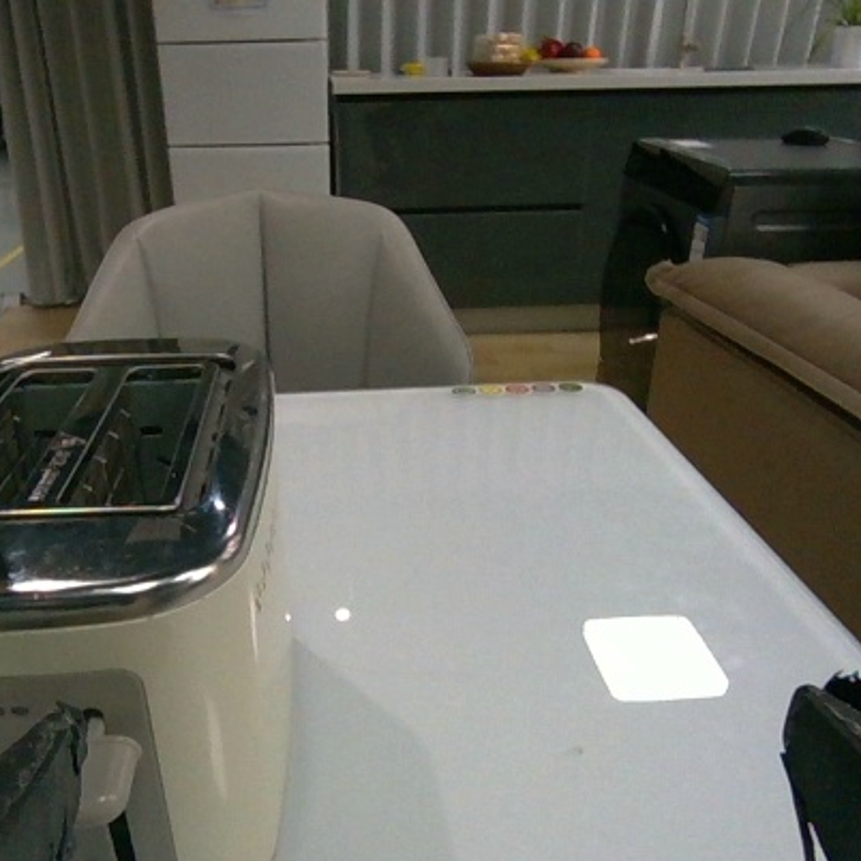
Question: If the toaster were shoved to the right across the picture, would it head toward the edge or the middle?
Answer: the middle

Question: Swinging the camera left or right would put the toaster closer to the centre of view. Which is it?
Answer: left

